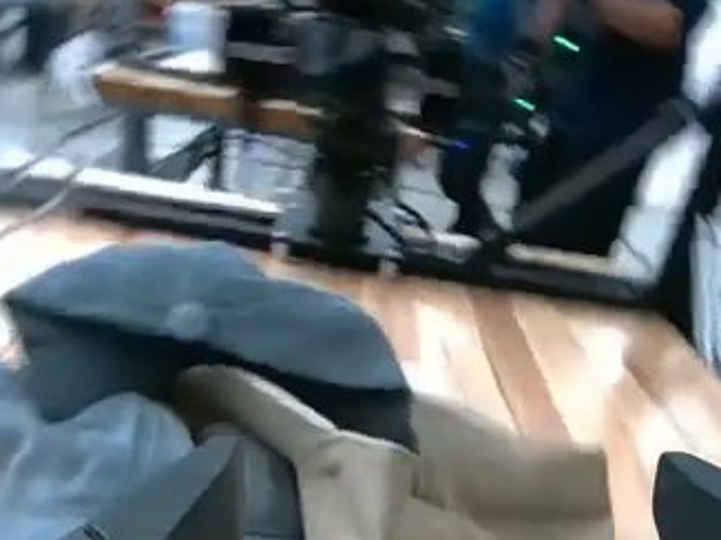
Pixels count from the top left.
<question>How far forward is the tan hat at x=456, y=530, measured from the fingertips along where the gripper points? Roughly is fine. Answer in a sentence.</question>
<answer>The fingertips would draw level with the tan hat at x=456, y=530 after a forward move of 189 mm.</answer>
